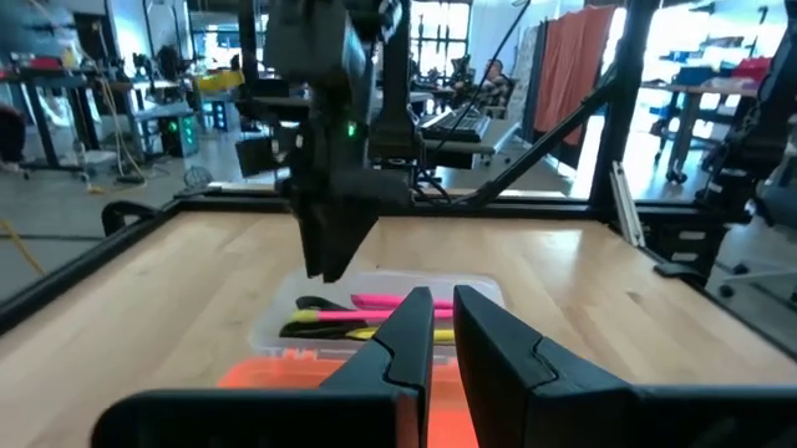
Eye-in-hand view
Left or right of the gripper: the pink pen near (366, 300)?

I'm going with left.

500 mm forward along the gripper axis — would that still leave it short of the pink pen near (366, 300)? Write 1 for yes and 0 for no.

0

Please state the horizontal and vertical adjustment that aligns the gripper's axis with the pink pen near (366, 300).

It's 47 mm to the left and 157 mm down.

